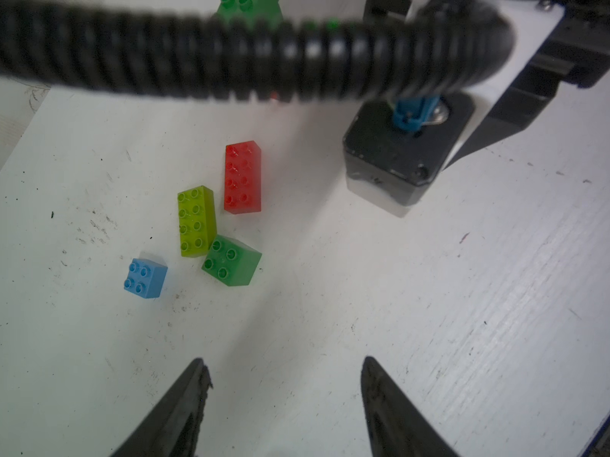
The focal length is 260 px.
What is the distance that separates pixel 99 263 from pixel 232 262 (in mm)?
205

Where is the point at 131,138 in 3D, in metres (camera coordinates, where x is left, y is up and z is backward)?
(0.224, 0.110, -0.314)

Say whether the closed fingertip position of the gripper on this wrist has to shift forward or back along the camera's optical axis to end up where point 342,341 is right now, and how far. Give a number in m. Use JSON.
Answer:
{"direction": "forward", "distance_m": 0.123}

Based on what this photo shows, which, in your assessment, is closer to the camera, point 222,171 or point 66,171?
point 222,171

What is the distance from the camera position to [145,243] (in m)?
0.282

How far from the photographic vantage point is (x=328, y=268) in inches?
9.07

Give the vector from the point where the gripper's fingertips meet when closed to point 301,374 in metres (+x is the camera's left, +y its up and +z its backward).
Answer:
(-0.004, -0.068, -0.126)

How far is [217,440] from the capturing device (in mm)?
229

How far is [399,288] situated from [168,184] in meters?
0.263

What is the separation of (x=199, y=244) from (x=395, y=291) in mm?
178

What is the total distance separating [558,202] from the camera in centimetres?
20.1

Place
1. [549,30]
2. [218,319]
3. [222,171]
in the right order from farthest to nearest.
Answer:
[222,171] → [218,319] → [549,30]

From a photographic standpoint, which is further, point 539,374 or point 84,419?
point 84,419

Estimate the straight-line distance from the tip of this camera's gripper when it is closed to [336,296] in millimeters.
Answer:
134

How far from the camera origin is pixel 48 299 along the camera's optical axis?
30.4 centimetres

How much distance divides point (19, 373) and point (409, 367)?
452mm

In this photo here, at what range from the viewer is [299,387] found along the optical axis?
0.723ft

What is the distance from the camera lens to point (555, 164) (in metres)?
0.205

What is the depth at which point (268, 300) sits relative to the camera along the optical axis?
23.8cm

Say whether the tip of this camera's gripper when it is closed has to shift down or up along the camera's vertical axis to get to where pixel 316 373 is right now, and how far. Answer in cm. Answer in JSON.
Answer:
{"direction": "down", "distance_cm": 6.4}

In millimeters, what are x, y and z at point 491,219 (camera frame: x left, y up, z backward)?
(-142, 7, -209)

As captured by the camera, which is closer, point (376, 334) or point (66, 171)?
point (376, 334)

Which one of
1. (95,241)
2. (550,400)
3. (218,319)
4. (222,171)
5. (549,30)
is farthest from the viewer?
(95,241)

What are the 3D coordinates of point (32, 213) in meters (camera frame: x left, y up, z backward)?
(0.389, 0.020, -0.337)

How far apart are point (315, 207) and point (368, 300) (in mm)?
89

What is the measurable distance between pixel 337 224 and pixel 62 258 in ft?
1.155

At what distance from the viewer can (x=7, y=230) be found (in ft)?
1.131
